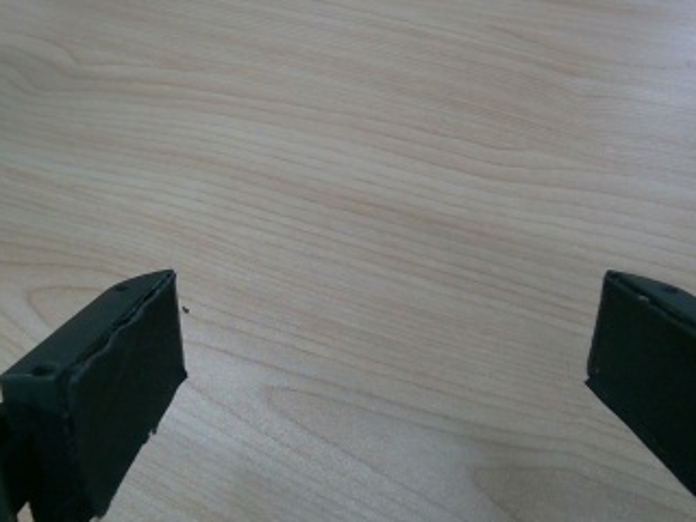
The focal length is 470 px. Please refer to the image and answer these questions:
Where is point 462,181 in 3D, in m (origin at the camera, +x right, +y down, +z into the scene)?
(0.043, -0.030, 0.178)

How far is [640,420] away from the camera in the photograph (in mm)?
83

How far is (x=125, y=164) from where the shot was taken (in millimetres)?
187

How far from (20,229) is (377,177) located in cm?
13.1

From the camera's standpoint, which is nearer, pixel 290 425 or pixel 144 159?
pixel 290 425

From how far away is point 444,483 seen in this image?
114 millimetres

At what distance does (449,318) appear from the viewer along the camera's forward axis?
0.468ft

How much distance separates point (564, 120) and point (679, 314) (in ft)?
0.481

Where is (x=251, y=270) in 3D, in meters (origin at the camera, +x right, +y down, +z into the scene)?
(-0.032, 0.003, 0.154)

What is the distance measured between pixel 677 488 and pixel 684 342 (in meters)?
0.064

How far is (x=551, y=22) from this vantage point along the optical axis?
0.817 ft

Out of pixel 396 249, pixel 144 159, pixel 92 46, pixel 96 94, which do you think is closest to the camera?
pixel 396 249

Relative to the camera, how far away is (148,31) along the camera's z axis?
251 mm

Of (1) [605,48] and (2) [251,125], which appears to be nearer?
(2) [251,125]

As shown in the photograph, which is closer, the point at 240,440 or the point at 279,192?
the point at 240,440

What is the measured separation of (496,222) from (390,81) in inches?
3.69

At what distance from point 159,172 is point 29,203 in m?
0.049

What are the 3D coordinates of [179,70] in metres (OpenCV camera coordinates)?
(-0.082, -0.092, 0.228)

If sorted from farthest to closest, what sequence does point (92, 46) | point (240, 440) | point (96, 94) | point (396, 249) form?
point (92, 46)
point (96, 94)
point (396, 249)
point (240, 440)

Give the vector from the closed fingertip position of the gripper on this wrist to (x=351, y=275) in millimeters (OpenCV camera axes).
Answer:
(-6, -4, 40)

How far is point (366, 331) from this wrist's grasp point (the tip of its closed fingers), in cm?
3.0

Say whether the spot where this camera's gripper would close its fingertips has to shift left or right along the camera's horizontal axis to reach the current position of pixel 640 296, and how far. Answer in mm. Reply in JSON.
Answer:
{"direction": "right", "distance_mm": 43}

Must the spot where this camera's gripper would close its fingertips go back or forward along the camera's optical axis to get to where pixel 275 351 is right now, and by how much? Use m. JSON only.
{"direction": "forward", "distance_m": 0.024}

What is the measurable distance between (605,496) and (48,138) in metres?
0.234

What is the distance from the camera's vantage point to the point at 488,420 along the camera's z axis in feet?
0.406

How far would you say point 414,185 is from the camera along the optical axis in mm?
176

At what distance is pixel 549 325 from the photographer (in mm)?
141
